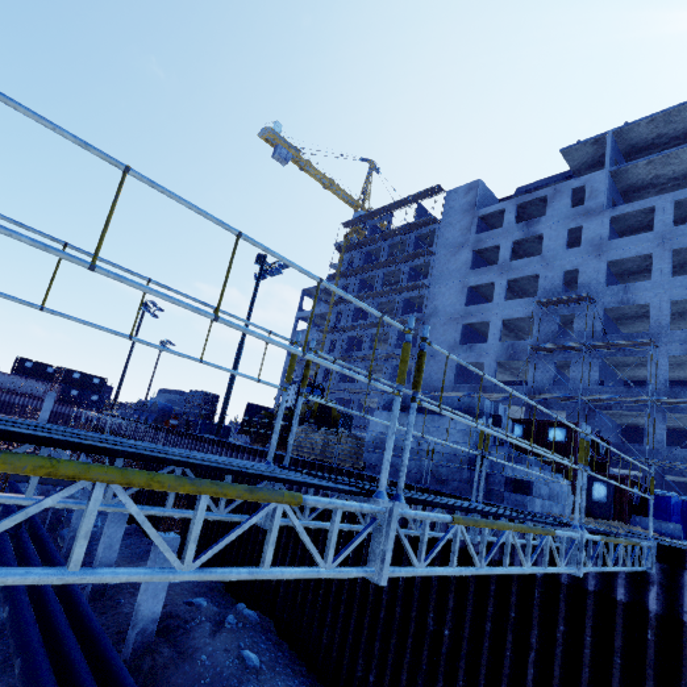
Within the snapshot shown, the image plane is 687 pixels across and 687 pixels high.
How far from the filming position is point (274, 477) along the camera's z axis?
2483mm

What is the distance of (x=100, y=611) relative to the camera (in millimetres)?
14795

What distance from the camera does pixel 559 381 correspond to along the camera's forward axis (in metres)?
38.7

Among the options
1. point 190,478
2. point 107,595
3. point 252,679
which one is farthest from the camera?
point 107,595

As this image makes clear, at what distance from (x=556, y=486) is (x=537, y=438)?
1463cm

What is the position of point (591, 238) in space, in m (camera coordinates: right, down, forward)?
(20.29, -8.48, 36.26)

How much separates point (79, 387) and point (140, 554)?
51.3m

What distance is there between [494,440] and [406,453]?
35.2 ft

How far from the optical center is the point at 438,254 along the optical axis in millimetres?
47555

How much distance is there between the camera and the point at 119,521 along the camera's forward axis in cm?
1626

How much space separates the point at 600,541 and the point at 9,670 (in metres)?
16.5

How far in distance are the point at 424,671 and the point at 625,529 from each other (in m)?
5.98

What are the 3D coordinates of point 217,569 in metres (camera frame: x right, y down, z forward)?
(-0.66, 1.19, 2.11)

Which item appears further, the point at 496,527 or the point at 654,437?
the point at 654,437

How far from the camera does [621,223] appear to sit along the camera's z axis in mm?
37087

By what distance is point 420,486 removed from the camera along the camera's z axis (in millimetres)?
12420

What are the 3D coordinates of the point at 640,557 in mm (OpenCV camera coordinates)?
(5300, 3857, 7646)

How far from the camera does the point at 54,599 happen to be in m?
12.9

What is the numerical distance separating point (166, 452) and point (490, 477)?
1055 cm

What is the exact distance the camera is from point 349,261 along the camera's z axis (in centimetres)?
5926

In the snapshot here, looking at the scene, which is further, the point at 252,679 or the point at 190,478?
the point at 252,679

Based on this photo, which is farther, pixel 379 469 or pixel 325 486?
pixel 379 469

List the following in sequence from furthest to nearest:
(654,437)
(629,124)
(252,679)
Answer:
(629,124) → (654,437) → (252,679)
